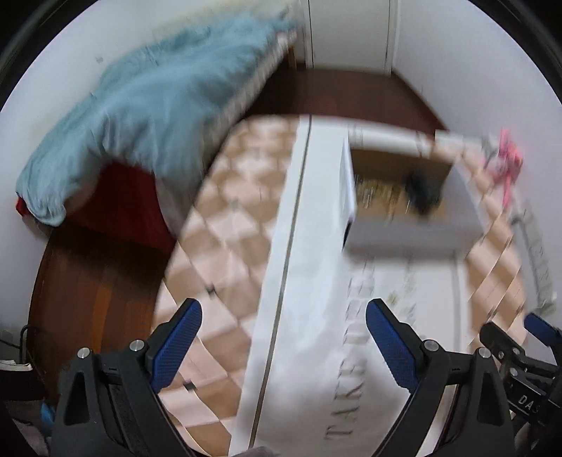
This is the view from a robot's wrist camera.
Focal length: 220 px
Work out how far the spot at (388, 174) is from the camera's viewpoint. Use centimetres. -> About 27.4 cm.
From the camera, how far is the spot at (424, 202) in centimetres? -> About 22.8 cm.
Could you estimate how far the spot at (374, 190) is from the camera in centimetres? -> About 28.9 cm.
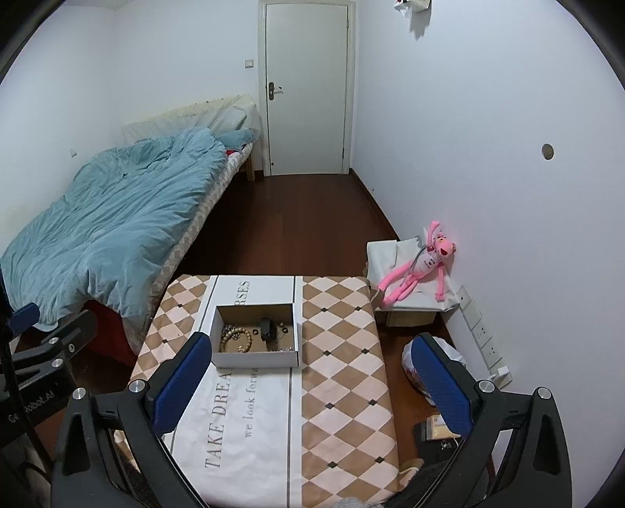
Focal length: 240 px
Work out how far the spot at (254, 418) is from the camera's viewpoint. Use centimetres. -> About 37.8 cm.
From the camera, how far is the spot at (420, 227) in centimetres? -> About 114.8 cm.
Could you estimate how far the spot at (263, 165) is from the camera in centimetres? -> About 240.0 cm.
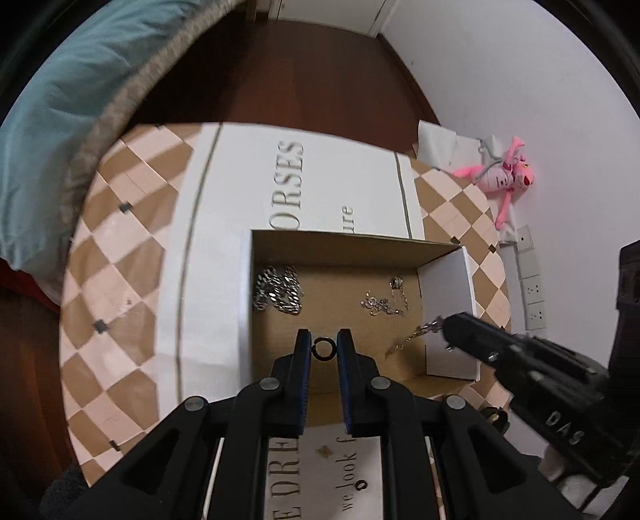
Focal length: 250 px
Work out how far the spot at (397, 150) is from the camera's viewpoint. Use centimetres. -> About 93.7 cm.
From the camera, how far is the spot at (233, 393) in centimetres? -> About 17.6 cm.
Could you estimate how far the spot at (209, 154) is from the camera in centimetres? -> About 22.3 cm.
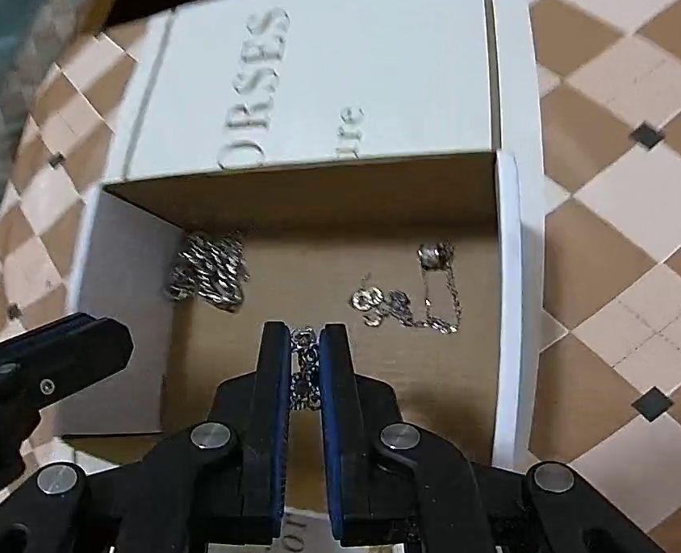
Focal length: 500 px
Work out how far the spot at (12, 211) is from the camera's viewpoint. Use centimetres. -> About 33.4 cm.
From the camera, how far is the spot at (375, 354) in centimetres? -> About 22.0 cm.
Could you estimate how far the spot at (658, 128) is from the camera in centimetres? -> About 19.3 cm.
